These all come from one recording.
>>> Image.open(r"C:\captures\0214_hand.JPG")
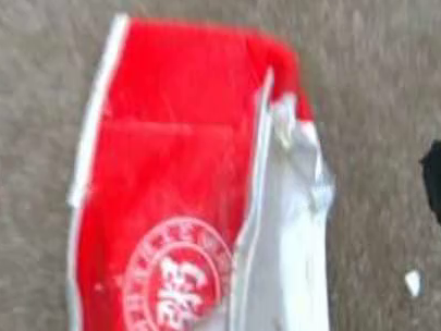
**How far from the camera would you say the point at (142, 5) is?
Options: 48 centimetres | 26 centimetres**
26 centimetres

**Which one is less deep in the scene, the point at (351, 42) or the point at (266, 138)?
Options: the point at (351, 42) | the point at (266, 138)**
the point at (266, 138)

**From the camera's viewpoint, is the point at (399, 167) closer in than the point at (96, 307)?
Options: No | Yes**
No

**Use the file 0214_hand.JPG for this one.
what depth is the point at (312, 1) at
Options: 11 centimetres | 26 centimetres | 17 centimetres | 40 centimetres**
26 centimetres

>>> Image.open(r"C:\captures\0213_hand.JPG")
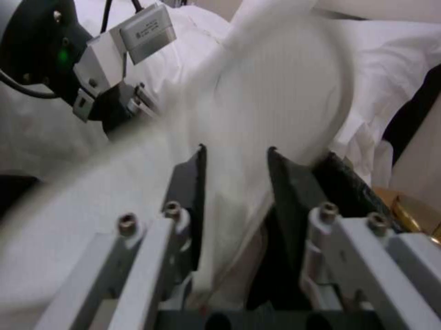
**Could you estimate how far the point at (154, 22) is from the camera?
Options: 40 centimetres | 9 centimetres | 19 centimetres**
19 centimetres

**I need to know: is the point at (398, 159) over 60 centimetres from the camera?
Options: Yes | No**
Yes

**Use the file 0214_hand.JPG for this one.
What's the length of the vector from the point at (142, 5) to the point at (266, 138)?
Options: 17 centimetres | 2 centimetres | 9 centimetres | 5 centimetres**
9 centimetres

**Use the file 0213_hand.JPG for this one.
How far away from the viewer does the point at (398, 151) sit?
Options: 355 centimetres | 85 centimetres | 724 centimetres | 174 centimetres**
85 centimetres

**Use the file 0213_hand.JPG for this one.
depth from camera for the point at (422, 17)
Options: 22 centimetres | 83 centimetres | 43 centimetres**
83 centimetres

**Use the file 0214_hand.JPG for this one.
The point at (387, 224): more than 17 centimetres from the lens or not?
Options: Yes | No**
Yes

